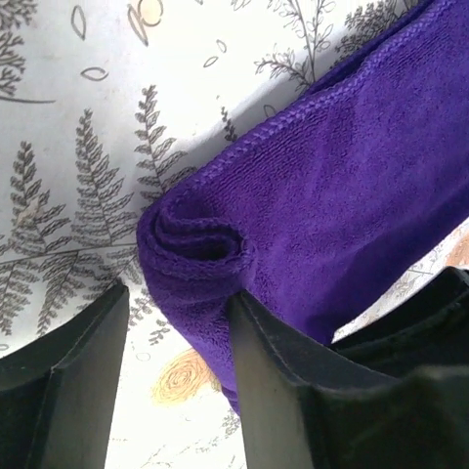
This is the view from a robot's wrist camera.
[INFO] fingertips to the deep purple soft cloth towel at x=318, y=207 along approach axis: 4 cm
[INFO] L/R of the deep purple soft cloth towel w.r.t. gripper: right
